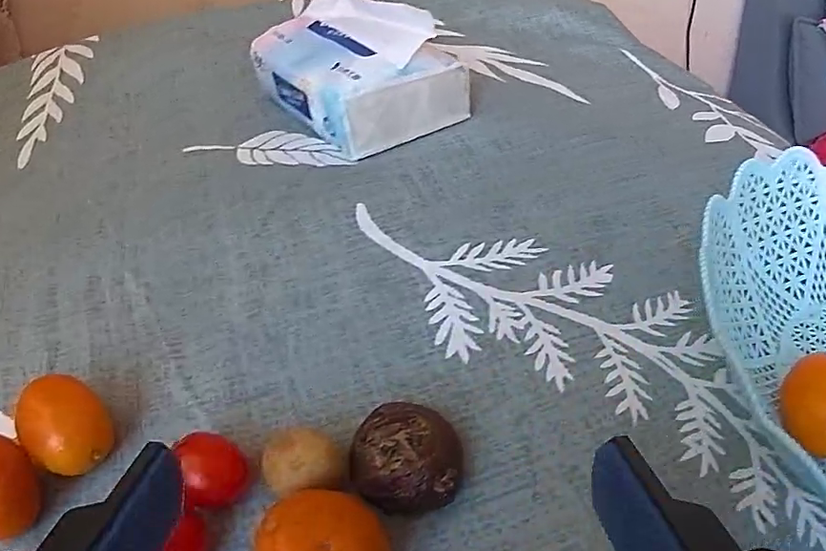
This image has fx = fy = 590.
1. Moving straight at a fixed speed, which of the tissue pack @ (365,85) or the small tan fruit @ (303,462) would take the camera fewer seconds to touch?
the small tan fruit
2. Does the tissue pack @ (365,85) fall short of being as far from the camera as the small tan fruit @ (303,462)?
no
